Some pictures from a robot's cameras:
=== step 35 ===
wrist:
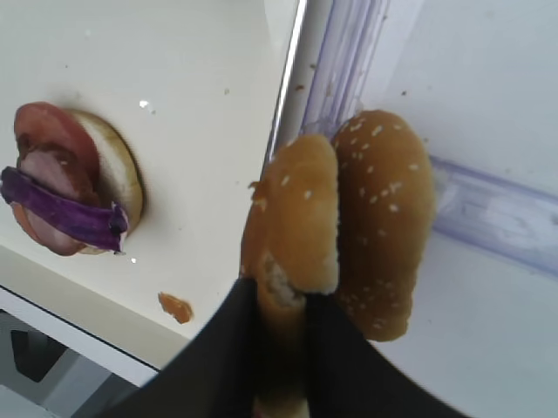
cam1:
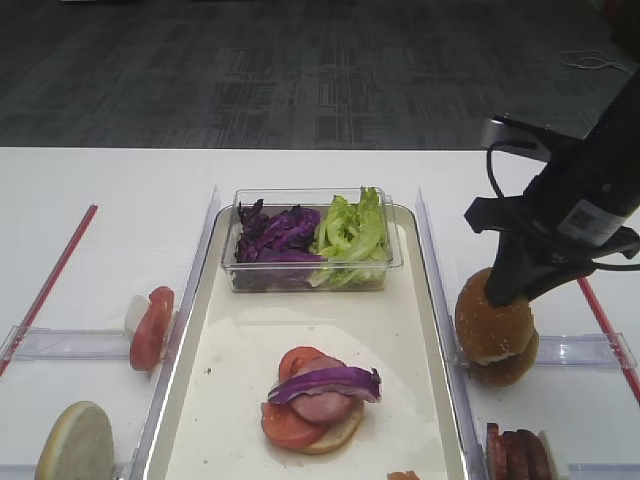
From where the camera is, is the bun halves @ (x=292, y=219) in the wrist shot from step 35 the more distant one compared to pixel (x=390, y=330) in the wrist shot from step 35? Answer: no
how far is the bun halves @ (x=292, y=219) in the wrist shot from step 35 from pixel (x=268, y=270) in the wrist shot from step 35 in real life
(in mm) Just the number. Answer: 13
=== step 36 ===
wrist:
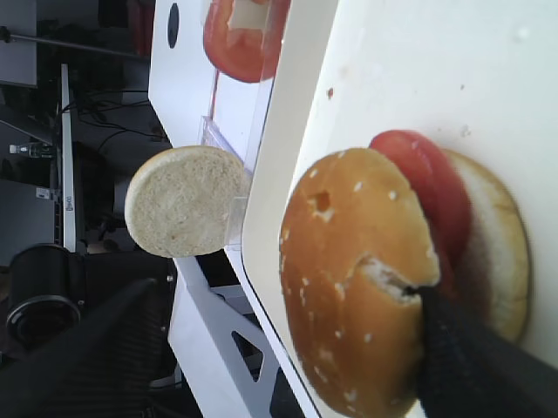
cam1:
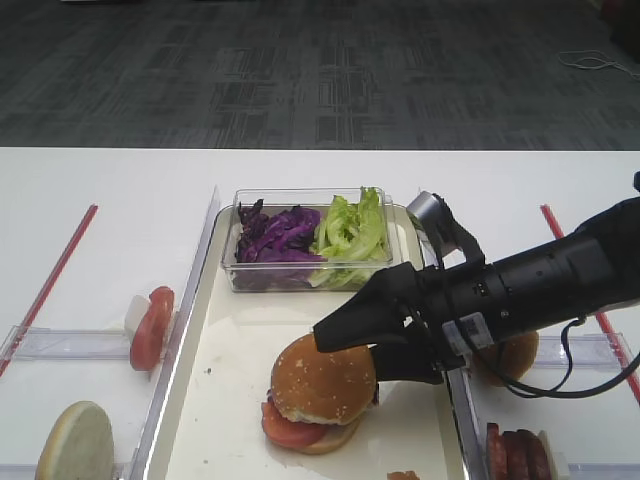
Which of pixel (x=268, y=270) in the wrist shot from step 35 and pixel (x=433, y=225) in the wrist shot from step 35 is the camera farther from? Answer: pixel (x=433, y=225) in the wrist shot from step 35
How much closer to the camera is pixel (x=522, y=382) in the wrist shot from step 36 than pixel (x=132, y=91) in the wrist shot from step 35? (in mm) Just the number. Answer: 165
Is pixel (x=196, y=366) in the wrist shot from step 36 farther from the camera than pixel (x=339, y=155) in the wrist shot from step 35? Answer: yes
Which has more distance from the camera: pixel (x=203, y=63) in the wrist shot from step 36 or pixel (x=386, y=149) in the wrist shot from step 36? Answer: pixel (x=203, y=63) in the wrist shot from step 36
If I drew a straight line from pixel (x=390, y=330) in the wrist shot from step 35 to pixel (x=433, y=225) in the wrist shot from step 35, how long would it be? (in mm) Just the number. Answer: 72
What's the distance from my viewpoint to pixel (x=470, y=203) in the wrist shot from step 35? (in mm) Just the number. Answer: 190
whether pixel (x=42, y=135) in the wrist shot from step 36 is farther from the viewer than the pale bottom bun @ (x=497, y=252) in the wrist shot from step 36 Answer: yes
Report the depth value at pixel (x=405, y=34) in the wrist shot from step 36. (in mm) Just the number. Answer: 188
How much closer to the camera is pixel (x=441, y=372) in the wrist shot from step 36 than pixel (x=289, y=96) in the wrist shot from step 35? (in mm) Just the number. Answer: 110
